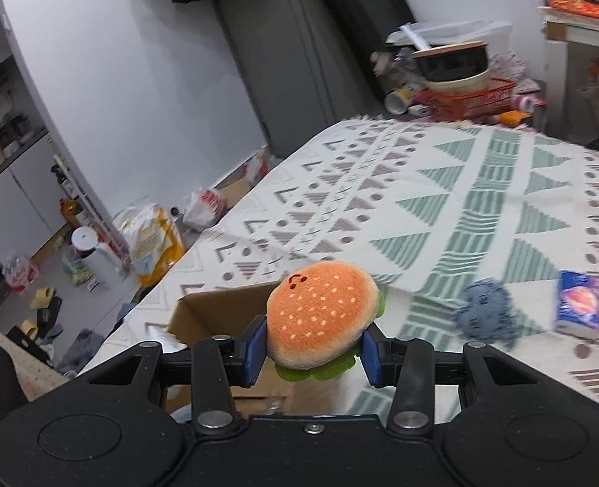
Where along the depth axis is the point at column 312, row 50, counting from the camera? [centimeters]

Approximately 118 centimeters.

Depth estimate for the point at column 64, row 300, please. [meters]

Approximately 1.42 meters.

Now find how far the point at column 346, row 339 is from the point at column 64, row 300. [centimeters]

Approximately 182 centimeters.

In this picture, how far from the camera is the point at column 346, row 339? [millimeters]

Approximately 114 millimeters.

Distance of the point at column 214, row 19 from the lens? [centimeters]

Approximately 128 centimeters.

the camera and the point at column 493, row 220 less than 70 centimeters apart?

Yes.

